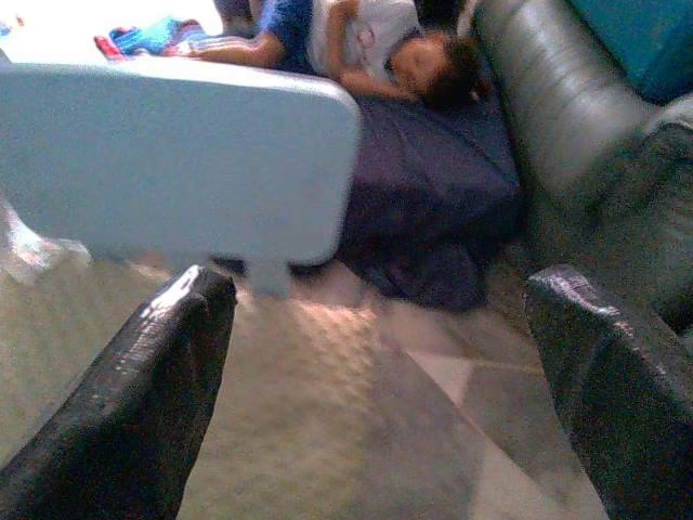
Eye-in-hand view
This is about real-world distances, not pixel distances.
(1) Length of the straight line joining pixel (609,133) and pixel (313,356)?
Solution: The distance is about 22 inches.
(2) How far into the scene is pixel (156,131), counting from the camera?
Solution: 15 inches or so.
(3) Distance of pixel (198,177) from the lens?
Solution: 16 inches or so.
